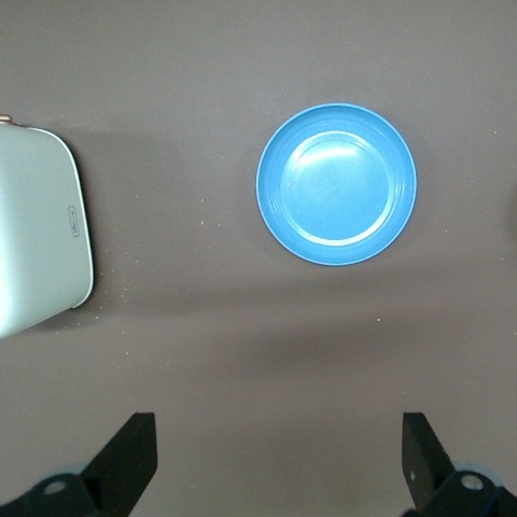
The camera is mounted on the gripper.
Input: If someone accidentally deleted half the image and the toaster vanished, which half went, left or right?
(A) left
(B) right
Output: (A) left
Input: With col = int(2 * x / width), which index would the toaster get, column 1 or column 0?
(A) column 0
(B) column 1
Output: (A) column 0
